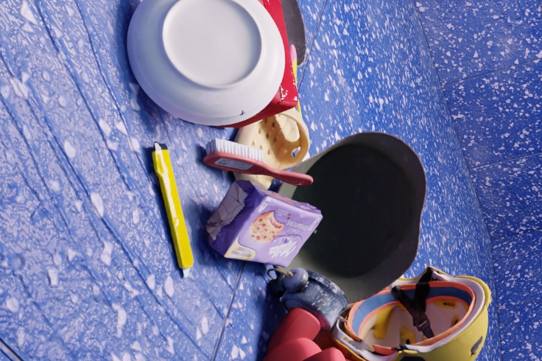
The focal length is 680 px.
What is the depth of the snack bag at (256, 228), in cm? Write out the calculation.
Edges: (214, 211), (303, 244)
True size parallel to the image plane ≈ 12.6 cm
Size in pixels = √((303 − 214)² + (244 − 211)²) = 95 px
Distance from the camera = focal length × true size ÷ size in pixels = 680 × 12.6 ÷ 95 = 90.2 cm
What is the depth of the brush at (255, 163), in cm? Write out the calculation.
Edges: (206, 153), (312, 178)
True size parallel to the image plane ≈ 14.7 cm
Size in pixels = √((312 − 206)² + (178 − 153)²) = 109 px
Distance from the camera = focal length × true size ÷ size in pixels = 680 × 14.7 ÷ 109 = 91.7 cm
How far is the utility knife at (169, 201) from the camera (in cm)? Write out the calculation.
Edges: (156, 142), (187, 274)
True size parallel to the image plane ≈ 15.2 cm
Size in pixels = √((187 − 156)² + (274 − 142)²) = 136 px
Distance from the camera = focal length × true size ÷ size in pixels = 680 × 15.2 ÷ 136 = 76.0 cm
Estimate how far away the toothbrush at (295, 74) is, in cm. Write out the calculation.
Edges: (293, 45), (299, 114)
True size parallel to the image plane ≈ 11.8 cm
Size in pixels = √((299 − 293)² + (114 − 45)²) = 69 px
Distance from the camera = focal length × true size ÷ size in pixels = 680 × 11.8 ÷ 69 = 116.3 cm
